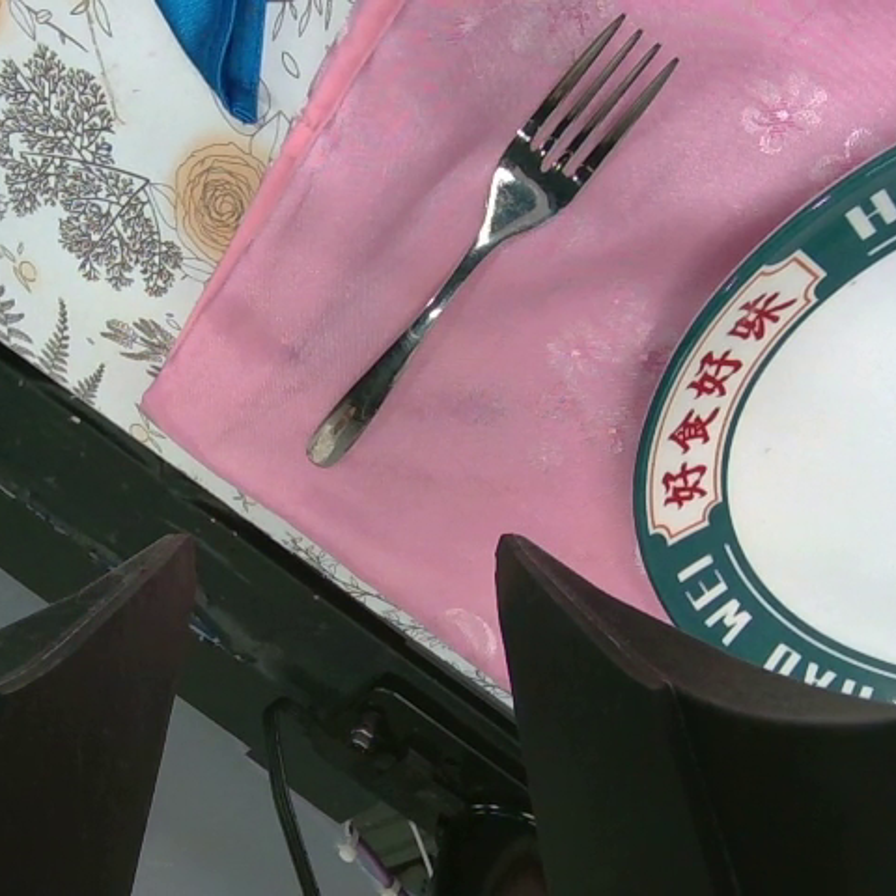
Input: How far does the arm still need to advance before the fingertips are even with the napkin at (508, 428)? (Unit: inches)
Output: 3.1
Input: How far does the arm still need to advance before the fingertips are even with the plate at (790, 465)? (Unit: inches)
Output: 2.0
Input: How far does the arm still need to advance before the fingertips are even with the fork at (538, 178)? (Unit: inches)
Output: 4.0
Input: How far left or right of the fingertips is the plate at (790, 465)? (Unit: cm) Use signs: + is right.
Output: 12.7
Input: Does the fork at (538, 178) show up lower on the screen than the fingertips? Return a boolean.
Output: False
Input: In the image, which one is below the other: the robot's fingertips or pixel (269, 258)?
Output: The robot's fingertips
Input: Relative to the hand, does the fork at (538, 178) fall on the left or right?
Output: right
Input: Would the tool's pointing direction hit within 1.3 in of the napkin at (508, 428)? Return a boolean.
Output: False
